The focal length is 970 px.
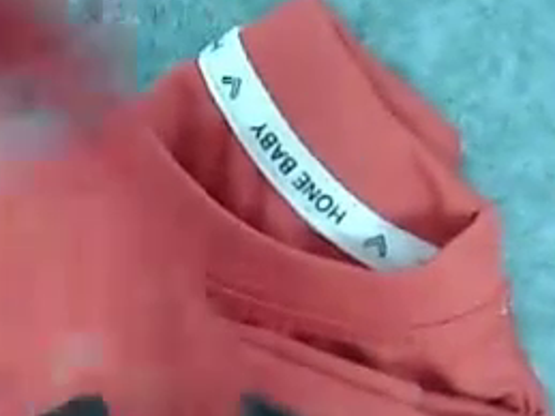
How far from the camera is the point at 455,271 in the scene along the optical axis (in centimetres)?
18.5

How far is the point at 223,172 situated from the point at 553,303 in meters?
0.083

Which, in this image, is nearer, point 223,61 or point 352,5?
point 223,61

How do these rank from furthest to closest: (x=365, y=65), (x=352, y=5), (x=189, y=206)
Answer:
1. (x=352, y=5)
2. (x=365, y=65)
3. (x=189, y=206)

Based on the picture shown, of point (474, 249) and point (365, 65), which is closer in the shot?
point (474, 249)

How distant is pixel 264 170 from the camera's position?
193mm

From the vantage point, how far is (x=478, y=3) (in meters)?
0.227

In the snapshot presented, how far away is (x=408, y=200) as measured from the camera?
19.2 centimetres

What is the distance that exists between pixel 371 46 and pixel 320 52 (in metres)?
0.032

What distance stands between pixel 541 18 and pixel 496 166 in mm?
34

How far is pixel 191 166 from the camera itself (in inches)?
7.62

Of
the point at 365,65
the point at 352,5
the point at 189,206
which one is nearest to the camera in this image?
the point at 189,206

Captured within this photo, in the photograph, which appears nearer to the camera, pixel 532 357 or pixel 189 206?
pixel 189 206

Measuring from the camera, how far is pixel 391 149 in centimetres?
19.4

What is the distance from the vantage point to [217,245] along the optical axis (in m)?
0.184

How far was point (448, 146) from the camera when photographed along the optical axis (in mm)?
209

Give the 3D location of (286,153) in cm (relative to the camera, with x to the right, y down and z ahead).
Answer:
(0.2, -1.1, 19.3)

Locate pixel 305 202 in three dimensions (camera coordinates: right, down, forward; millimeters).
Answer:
(5, -1, 191)

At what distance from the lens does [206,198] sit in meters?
0.184

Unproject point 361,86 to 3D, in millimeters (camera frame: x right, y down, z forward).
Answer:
(16, -24, 196)

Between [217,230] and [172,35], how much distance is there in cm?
6.0

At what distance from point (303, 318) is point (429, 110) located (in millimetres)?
60

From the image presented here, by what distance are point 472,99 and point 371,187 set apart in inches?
1.83
